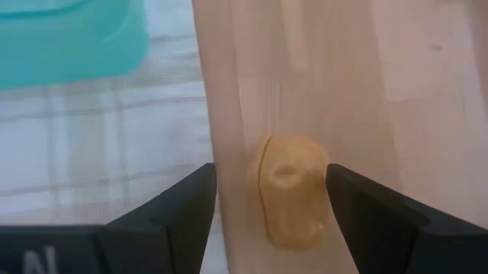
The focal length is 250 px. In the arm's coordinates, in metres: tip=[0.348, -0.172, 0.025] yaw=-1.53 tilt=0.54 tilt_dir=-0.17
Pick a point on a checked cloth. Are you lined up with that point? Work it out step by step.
Checked cloth: pixel (100, 144)
Spot straight below the gripper: (265, 178)
Offset right in the picture ≈ -0.084 m
Offset up in the picture ≈ 0.017 m
Picture right, in the arm's axes = (cos(yaw), sin(yaw)) = (cos(-1.53), sin(-1.53)) = (0.041, -0.999)
Picture up, in the arm's axes = (-sin(yaw), cos(yaw)) = (0.999, 0.041)
Move = offset right × picture right + offset up × picture up = -0.084 × (0.041, -0.999) + 0.017 × (0.999, 0.041) = (0.014, 0.085) m
Goal = tip + move = (0.348, -0.172) + (0.014, 0.085) = (0.362, -0.087) m
Length of the move = √(0.014² + 0.085²) = 0.086 m
Lined up (within 0.02 m)? 0.086 ≥ 0.02, so no
